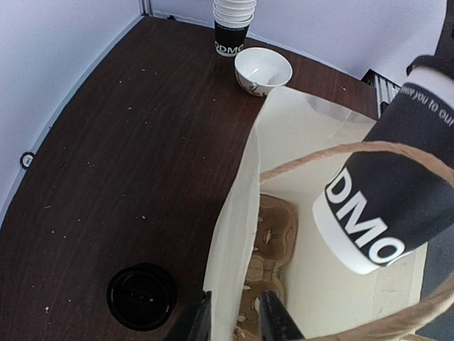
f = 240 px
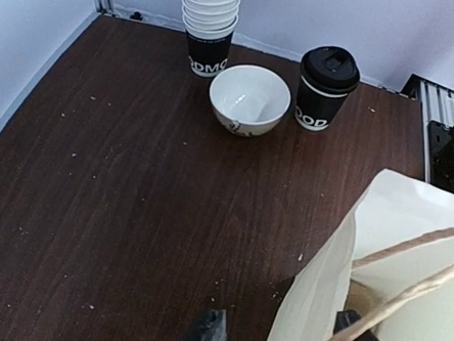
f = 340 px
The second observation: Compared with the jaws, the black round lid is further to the right in the image.
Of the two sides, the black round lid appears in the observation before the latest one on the left.
